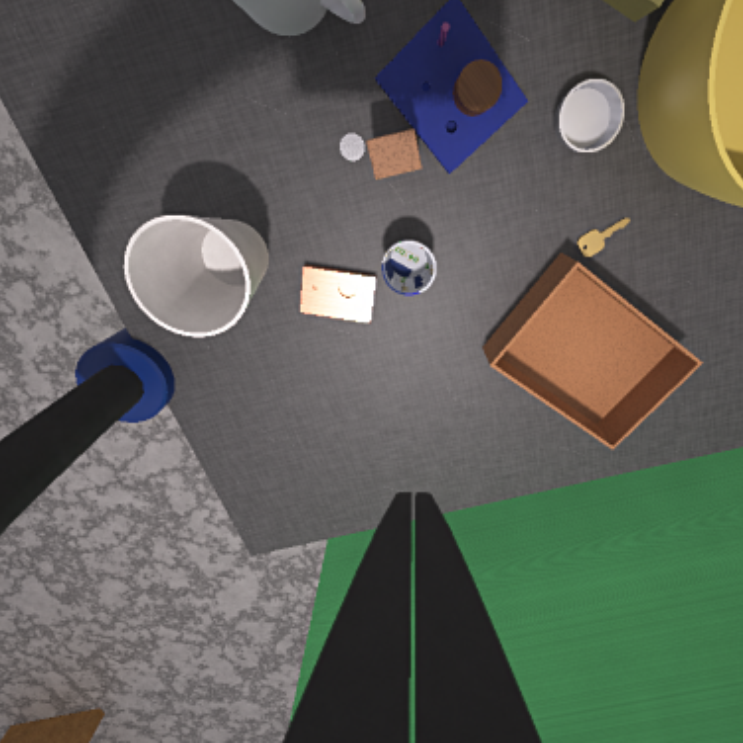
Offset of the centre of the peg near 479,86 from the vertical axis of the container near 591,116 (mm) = 98 millimetres
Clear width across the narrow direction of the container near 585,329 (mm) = 114 millimetres
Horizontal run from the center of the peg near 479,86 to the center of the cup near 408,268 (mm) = 146 millimetres
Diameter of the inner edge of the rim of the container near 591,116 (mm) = 49 millimetres
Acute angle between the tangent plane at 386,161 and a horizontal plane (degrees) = 0 deg
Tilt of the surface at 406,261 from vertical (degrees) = 89 deg
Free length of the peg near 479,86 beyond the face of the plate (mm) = 33 millimetres
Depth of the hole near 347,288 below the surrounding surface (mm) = 6 millimetres
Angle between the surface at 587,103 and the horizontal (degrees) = 0 deg
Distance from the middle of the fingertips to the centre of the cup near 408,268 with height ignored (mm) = 5 millimetres
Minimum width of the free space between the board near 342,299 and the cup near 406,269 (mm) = 15 millimetres
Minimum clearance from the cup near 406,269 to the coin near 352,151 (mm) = 78 millimetres
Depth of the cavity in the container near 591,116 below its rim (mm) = 19 millimetres
